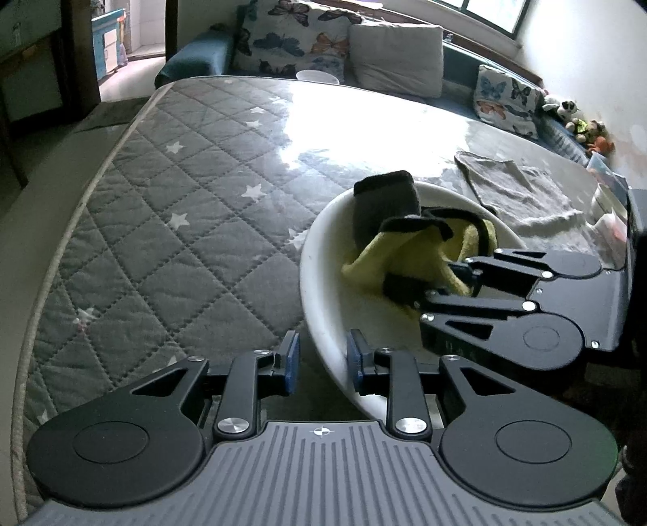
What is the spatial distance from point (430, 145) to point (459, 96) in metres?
1.71

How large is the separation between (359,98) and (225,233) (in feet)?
1.30

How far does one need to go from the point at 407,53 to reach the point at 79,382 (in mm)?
1888

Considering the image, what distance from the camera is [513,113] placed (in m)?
1.60

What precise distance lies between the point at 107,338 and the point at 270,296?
0.422 feet

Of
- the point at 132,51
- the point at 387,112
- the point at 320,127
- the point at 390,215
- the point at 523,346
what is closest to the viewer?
the point at 523,346

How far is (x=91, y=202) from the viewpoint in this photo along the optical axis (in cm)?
24.0

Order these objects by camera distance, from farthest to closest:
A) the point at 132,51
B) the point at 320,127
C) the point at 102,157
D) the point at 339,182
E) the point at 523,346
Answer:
the point at 132,51 > the point at 102,157 > the point at 320,127 > the point at 339,182 > the point at 523,346

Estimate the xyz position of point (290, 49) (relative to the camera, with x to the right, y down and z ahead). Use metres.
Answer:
(-0.169, -1.140, 1.279)

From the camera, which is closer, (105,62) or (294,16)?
(294,16)

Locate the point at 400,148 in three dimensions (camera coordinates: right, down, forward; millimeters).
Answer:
(110, -169, 396)

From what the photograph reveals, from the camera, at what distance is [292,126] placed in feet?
1.23

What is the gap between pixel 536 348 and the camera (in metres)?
0.10

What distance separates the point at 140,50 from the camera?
2439 mm

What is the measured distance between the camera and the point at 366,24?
124.5 cm

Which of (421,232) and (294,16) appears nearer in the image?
(421,232)

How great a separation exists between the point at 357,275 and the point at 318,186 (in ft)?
0.45

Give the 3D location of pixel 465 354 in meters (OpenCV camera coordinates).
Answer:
(0.068, 0.042, 0.128)

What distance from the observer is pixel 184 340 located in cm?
18.6

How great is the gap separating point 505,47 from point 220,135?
10.284 feet

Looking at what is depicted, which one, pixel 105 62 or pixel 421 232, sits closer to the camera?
pixel 421 232

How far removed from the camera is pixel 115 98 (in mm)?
1697

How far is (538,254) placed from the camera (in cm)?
17.8
